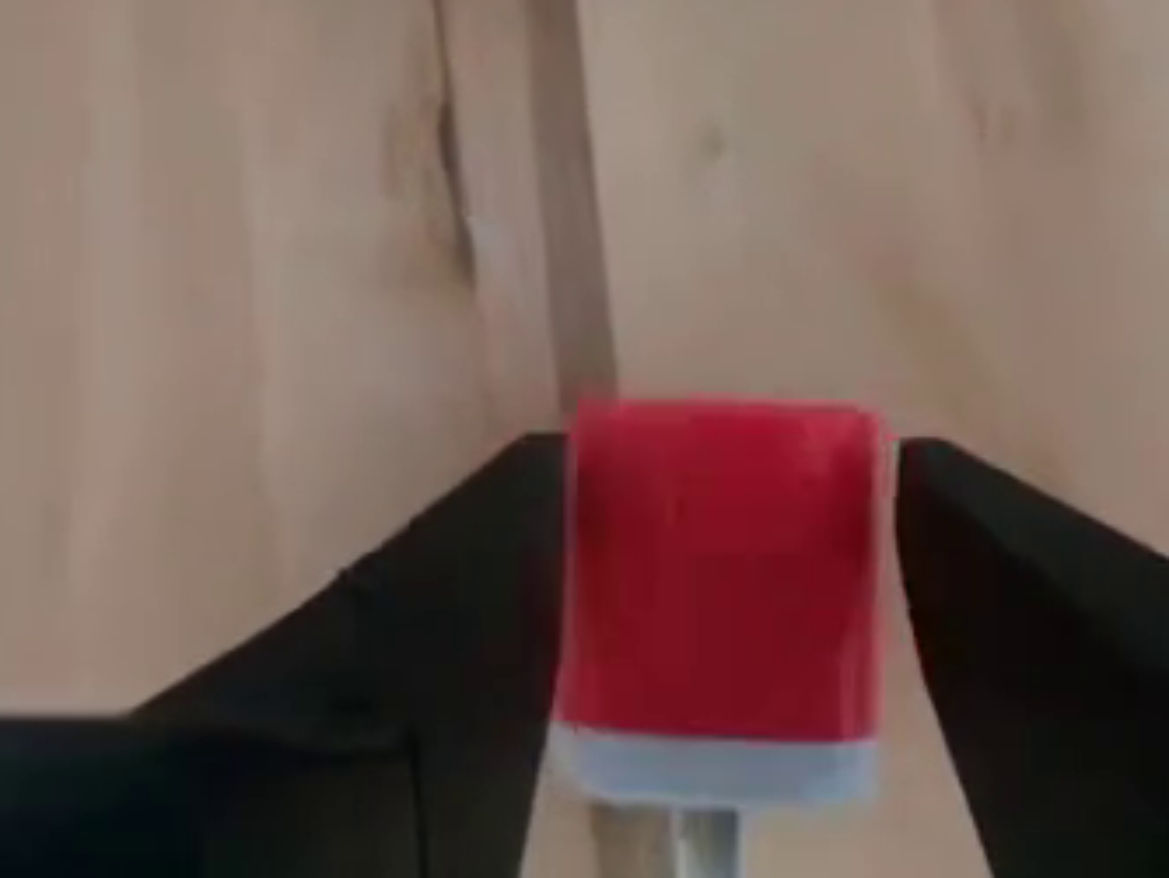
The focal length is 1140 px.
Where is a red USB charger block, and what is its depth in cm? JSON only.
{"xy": [715, 599], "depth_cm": 10.5}
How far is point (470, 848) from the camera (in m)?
0.069
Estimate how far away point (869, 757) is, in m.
0.108
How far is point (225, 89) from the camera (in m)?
0.143
